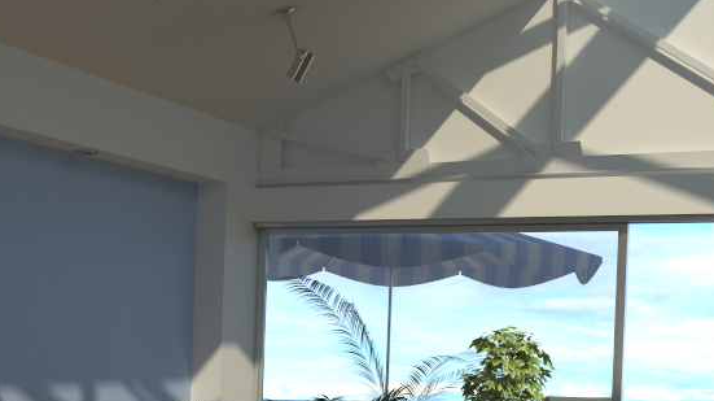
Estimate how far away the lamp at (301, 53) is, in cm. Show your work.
Edges: (287, 6), (301, 82)
Physical span ~ 36.7 cm
Span in the image = sqrt((301 - 287)**2 + (82 - 6)**2) = 77 px
Focal length ~ 1150 px
Depth = focal length * physical span / span in the image = 1150 * 36.7 / 77 = 548.1 cm
